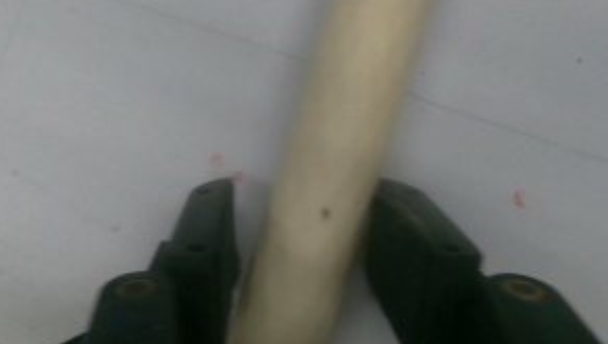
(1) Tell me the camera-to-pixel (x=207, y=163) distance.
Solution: 113mm.
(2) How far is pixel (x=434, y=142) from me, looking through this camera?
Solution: 122mm.
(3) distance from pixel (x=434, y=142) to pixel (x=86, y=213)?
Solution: 90mm.
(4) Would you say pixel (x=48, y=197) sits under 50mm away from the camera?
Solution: Nope.
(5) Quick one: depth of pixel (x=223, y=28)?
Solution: 120mm.
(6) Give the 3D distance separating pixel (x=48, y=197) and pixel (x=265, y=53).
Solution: 66mm.
